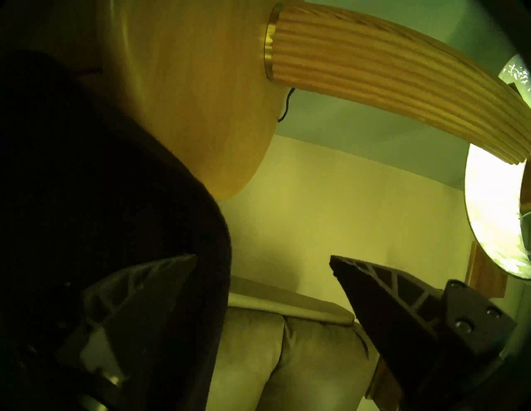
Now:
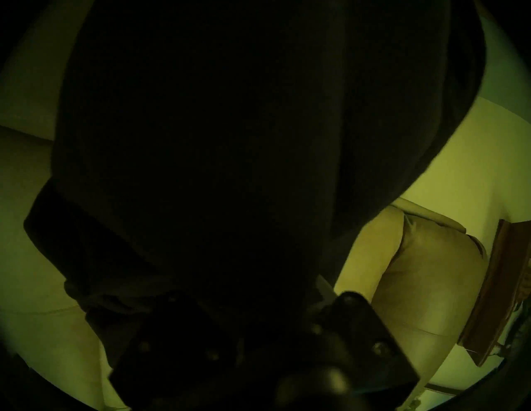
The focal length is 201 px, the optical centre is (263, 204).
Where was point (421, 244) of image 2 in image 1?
[300, 356]
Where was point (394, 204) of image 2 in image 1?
[277, 310]
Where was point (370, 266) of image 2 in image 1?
[247, 386]
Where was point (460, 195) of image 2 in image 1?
hidden
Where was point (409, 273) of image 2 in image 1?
[289, 385]
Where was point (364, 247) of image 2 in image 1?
[239, 373]
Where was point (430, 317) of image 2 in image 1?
out of view
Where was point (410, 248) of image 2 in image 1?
[289, 362]
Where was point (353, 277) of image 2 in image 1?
[230, 400]
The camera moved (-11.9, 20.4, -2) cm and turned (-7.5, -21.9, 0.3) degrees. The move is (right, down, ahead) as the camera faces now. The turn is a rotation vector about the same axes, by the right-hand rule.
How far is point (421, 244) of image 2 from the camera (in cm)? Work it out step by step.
In image 1: (300, 356)
Lens distortion: too large to triangulate
Depth by eye ≈ 42.7 cm
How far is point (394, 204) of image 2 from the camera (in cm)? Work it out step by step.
In image 1: (277, 310)
Lens distortion: too large to triangulate
Depth by eye ≈ 48.2 cm
